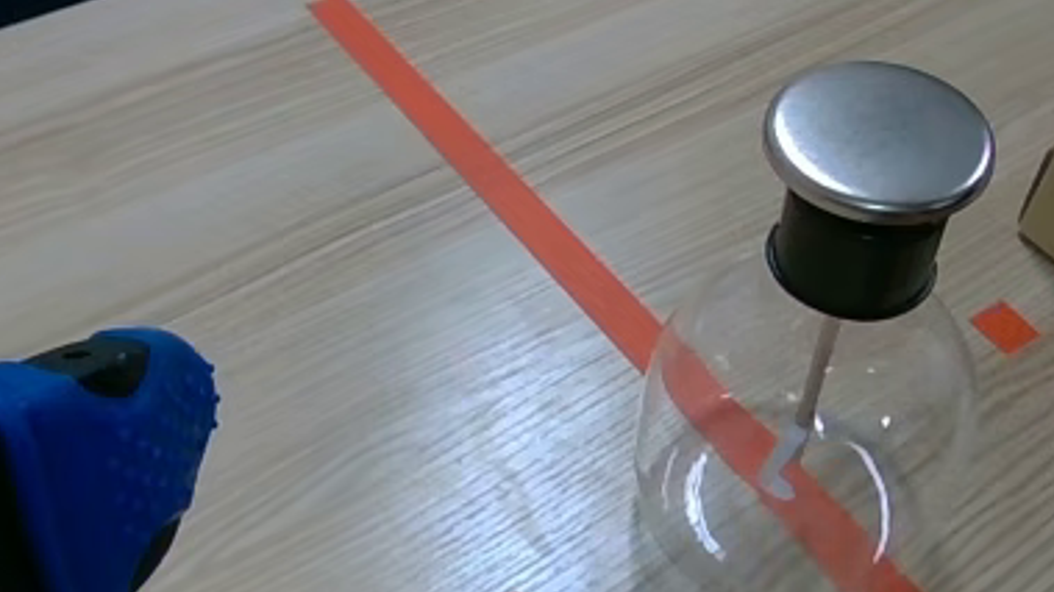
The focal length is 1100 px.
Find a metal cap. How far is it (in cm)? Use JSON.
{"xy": [874, 143], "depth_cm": 23.3}
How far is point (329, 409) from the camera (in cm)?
37.0
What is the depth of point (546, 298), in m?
0.40
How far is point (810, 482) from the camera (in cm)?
29.5
